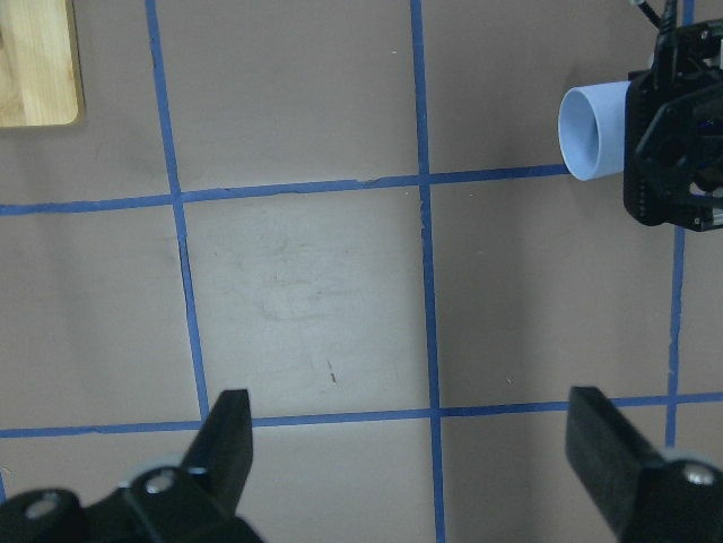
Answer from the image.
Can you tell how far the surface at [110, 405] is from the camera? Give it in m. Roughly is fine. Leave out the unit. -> 0.55
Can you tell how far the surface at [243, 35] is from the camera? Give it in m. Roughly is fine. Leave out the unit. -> 0.48
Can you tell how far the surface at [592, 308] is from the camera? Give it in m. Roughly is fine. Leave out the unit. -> 0.52
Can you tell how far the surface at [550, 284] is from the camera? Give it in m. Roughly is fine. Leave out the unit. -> 0.51
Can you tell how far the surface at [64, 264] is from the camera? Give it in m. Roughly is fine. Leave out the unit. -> 0.52
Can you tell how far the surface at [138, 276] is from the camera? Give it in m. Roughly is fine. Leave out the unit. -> 0.52
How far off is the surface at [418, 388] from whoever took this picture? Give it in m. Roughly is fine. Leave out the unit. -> 0.54
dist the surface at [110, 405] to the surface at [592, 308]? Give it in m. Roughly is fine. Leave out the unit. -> 0.50
